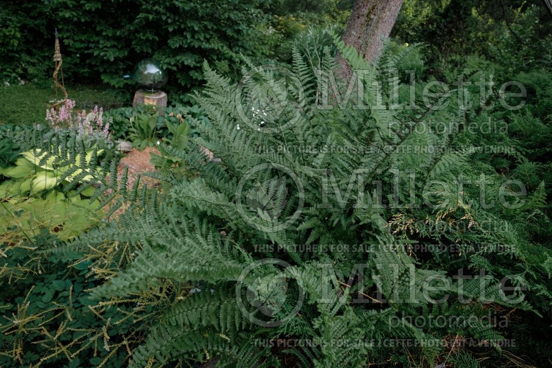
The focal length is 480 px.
Tell me whether the spot at pixel (80,290) is closer to the camera than the reflective glass sphere. Return JSON. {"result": true}
For this image, determine the depth of the spot at pixel (512,208). [centimetres] Return JSON. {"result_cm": 160}
Find the distance between the spot at pixel (116,120) and the camera. [centimetres] Return JSON. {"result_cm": 309}
